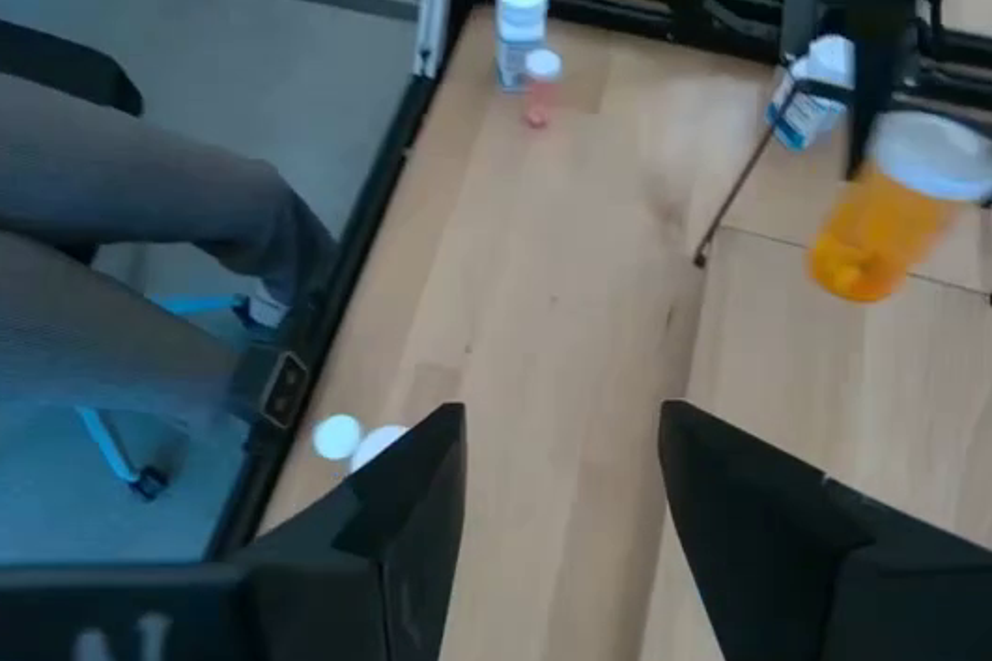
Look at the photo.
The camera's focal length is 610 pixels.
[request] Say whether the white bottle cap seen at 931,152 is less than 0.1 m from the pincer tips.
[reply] no
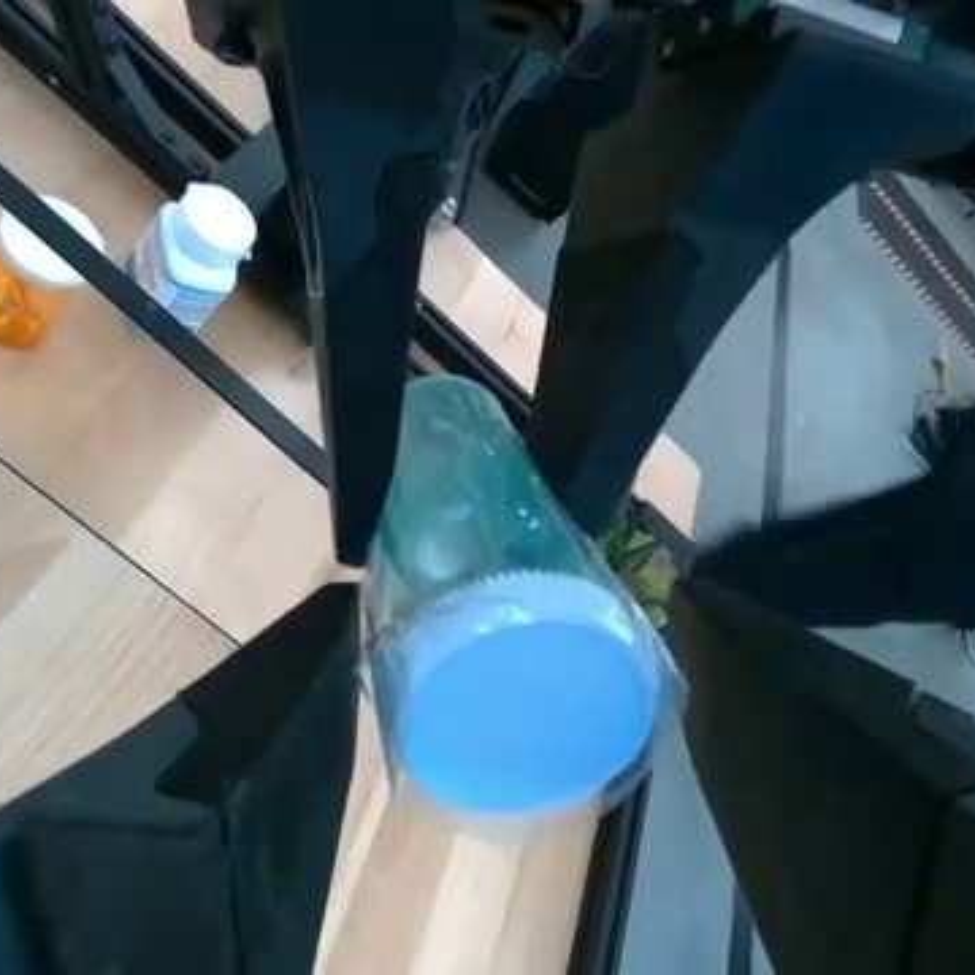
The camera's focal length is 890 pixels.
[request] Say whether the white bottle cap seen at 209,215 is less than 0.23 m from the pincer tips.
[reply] no
